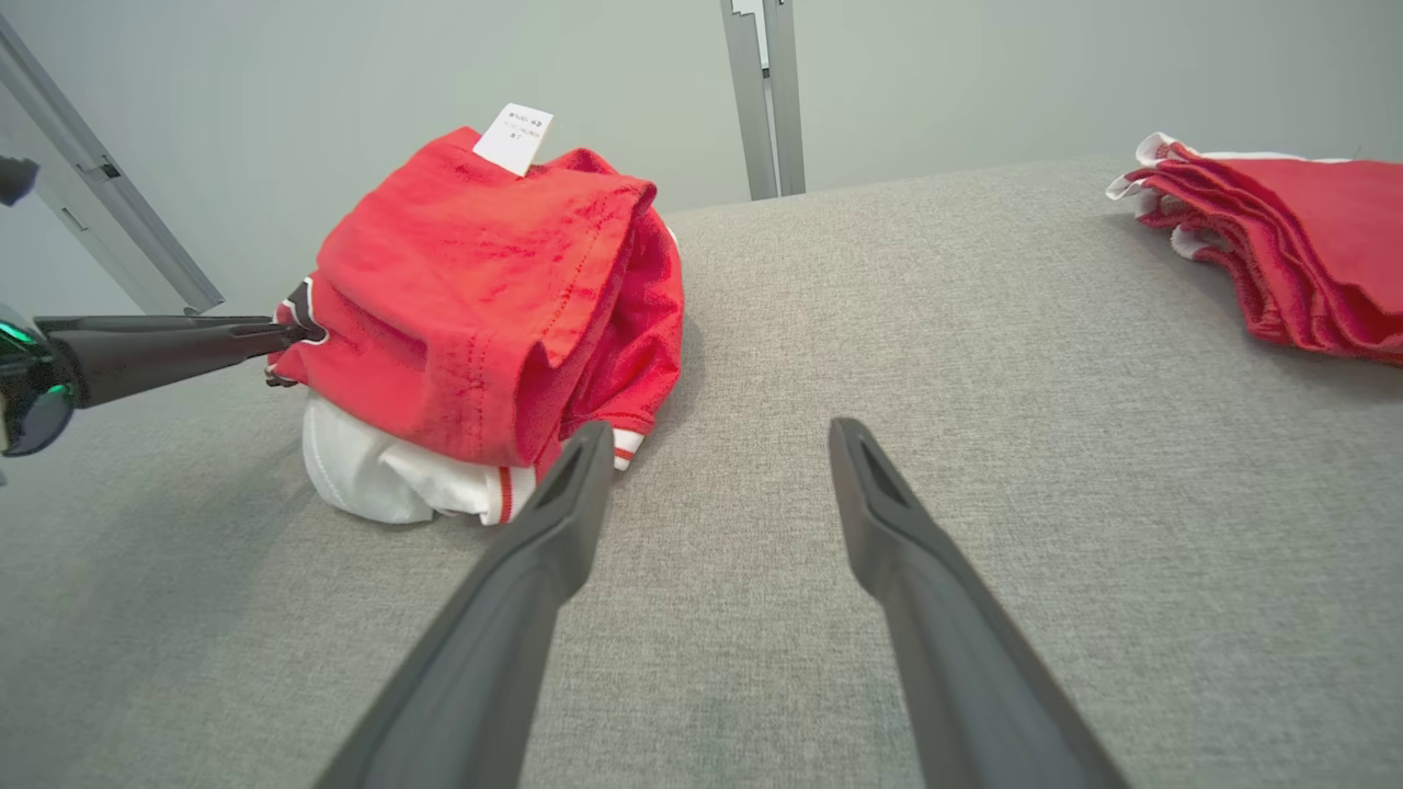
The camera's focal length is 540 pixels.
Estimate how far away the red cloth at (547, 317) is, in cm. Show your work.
Actual span ≈ 15.9 cm
Endpoints: (339, 225), (677, 375)
Span in the image = √((677 - 339)² + (375 - 225)²) = 370 px
Distance = focal length · actual span / span in the image = 540 · 15.9 / 370 = 23.2 cm
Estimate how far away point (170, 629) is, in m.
0.22
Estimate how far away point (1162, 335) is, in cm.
22.1
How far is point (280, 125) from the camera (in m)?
0.74
